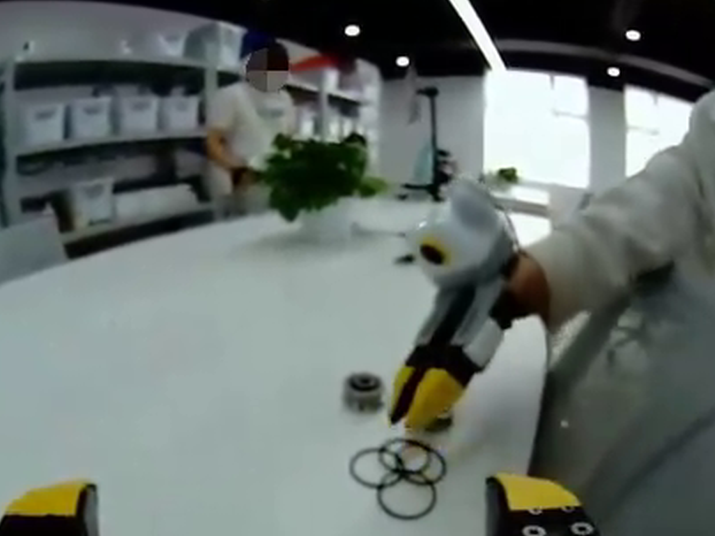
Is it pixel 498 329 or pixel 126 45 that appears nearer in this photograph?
pixel 498 329

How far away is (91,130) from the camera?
170.8 cm

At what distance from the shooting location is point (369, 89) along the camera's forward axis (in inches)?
184.34

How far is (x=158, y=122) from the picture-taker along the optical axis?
2109mm

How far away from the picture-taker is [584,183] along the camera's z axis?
14.972 ft

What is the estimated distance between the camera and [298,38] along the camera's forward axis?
3736mm

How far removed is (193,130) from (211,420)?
246.4 cm

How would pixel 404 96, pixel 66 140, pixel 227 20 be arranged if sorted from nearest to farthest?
pixel 66 140 < pixel 227 20 < pixel 404 96

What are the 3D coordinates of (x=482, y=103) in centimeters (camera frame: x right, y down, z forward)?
(193.0, -244.2, 503.4)

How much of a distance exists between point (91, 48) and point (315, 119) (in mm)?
2342

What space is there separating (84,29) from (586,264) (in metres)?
3.305

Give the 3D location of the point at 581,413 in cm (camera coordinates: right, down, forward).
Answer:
(23.5, 13.5, 31.4)

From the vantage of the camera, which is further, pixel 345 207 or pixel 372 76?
pixel 372 76

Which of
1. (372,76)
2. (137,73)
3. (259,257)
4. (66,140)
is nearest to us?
(259,257)

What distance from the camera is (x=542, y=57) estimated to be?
4.386m

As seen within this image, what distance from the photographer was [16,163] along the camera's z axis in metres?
1.572

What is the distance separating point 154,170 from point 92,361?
2.770 meters

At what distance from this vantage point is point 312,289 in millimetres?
665

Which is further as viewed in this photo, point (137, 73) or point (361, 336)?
point (137, 73)

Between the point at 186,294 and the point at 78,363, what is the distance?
268mm

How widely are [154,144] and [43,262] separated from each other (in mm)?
1930

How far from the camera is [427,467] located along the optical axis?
26.9 centimetres

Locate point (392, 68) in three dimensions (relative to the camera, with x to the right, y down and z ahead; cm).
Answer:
(64.5, -305.2, 519.8)
